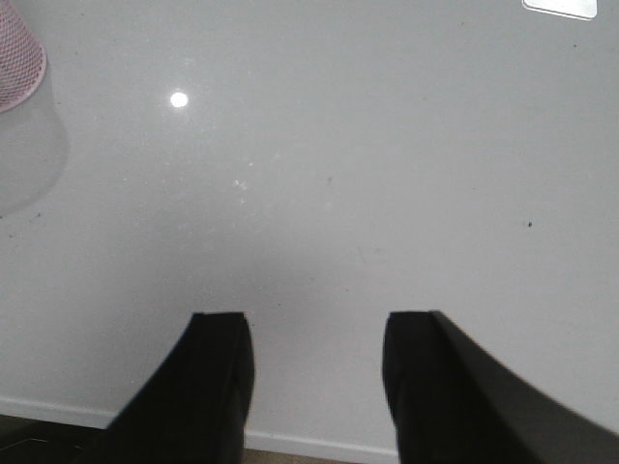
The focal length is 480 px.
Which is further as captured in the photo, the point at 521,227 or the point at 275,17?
the point at 275,17

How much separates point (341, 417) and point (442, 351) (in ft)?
0.757

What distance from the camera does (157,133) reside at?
0.351 m

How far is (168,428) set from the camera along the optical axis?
0.236 ft

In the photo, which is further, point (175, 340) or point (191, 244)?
point (191, 244)

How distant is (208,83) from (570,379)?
1.088 ft

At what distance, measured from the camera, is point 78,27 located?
0.374 metres

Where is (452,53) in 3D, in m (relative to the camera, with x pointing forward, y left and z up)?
(0.397, -0.120, 0.138)

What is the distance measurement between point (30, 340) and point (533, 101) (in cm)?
40.4

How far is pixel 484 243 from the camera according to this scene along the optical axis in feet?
1.135

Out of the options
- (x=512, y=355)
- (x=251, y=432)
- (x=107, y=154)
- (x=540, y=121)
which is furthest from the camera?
(x=540, y=121)

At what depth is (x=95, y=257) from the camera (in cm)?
31.9

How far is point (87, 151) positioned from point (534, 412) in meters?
0.341

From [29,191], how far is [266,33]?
0.700 feet

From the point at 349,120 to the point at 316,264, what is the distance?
0.118 meters

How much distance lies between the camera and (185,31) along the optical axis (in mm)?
381

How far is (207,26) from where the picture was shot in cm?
38.4

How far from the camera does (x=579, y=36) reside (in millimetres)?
414

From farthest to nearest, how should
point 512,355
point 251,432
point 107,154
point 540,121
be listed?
point 540,121, point 107,154, point 512,355, point 251,432

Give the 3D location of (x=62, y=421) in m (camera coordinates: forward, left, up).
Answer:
(0.287, 0.146, -0.120)

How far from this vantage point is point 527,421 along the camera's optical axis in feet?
0.223

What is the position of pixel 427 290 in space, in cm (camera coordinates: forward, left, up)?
(33.1, -8.4, -4.8)

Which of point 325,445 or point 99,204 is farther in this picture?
point 99,204
